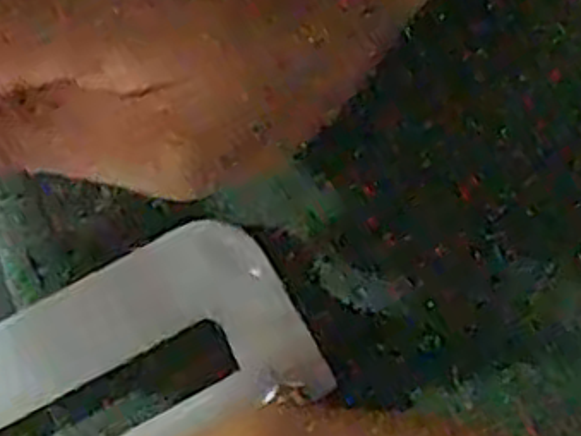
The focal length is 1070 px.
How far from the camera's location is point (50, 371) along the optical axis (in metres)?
0.283

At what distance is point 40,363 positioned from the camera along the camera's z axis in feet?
0.930

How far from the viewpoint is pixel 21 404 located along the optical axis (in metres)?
0.282

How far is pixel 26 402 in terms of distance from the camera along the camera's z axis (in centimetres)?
28.2

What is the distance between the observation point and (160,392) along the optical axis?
278 mm

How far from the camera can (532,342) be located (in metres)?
0.278

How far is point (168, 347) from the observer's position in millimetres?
281

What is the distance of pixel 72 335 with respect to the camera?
0.935 feet
